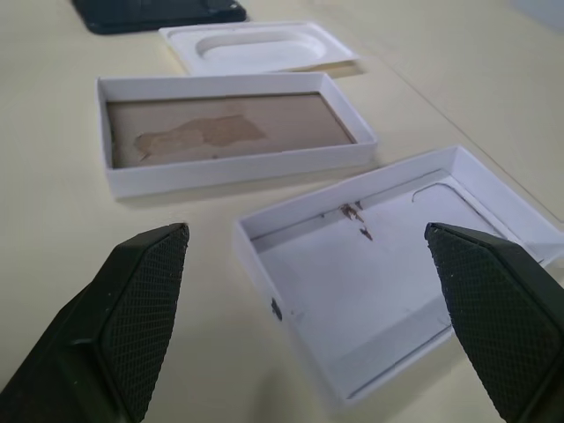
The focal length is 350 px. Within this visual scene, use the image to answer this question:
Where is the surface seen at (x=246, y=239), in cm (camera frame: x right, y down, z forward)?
(-1.6, 1.4, 17.9)

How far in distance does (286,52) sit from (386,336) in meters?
0.28

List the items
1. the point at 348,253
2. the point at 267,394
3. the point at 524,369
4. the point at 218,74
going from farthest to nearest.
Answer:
the point at 218,74
the point at 348,253
the point at 267,394
the point at 524,369

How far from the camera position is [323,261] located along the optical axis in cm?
19.4

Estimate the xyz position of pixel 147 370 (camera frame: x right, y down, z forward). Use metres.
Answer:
(-0.026, 0.032, 0.070)

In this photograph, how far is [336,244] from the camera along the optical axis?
0.20m

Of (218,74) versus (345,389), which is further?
(218,74)

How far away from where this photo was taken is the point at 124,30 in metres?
0.32

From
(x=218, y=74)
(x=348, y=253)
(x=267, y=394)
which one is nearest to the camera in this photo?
(x=267, y=394)

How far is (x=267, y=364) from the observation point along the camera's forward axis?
0.15 meters

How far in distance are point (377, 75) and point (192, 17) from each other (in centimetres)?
19.6

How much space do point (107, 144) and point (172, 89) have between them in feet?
0.25

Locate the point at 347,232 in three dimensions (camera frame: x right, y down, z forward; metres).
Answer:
(0.042, 0.012, 0.209)

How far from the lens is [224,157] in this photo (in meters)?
0.24

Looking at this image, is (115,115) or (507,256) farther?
(115,115)

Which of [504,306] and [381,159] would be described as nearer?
[504,306]

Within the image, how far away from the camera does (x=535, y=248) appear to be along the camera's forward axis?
0.22m

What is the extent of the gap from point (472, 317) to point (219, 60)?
0.992ft

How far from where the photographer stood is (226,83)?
27.5 cm

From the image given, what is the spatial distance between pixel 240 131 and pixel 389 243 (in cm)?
13.1

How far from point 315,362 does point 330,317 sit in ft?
0.10

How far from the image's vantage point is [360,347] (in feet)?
0.54

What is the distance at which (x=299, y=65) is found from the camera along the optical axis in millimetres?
322
